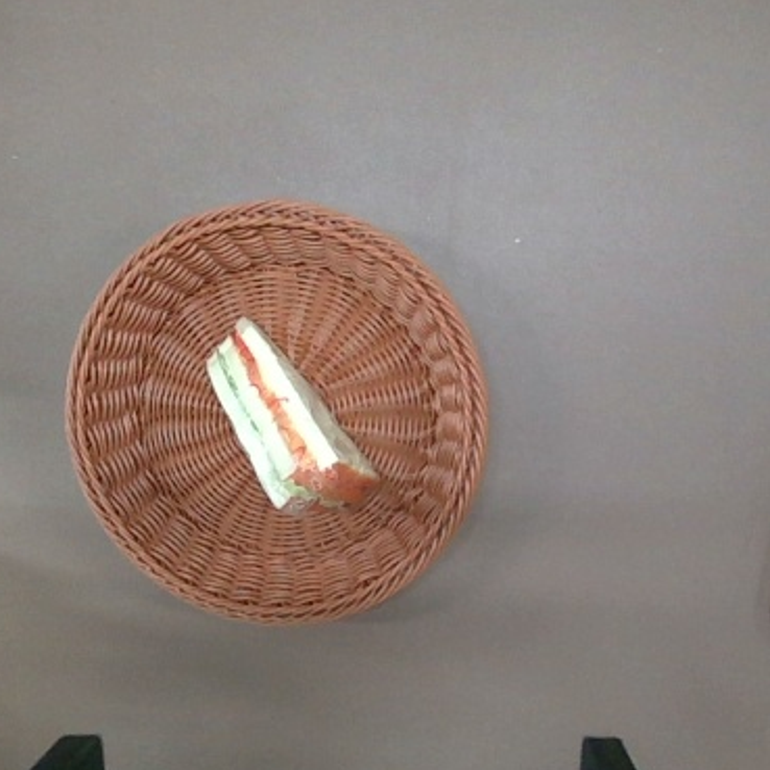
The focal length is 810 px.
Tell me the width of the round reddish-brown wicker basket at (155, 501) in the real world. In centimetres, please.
About 29.1 centimetres.
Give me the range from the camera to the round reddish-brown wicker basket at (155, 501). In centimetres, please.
Roughly 60.8 centimetres from the viewpoint.
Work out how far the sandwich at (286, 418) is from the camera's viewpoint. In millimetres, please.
Looks like 511 millimetres.
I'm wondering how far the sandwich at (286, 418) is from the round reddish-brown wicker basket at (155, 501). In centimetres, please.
It's about 15.8 centimetres.
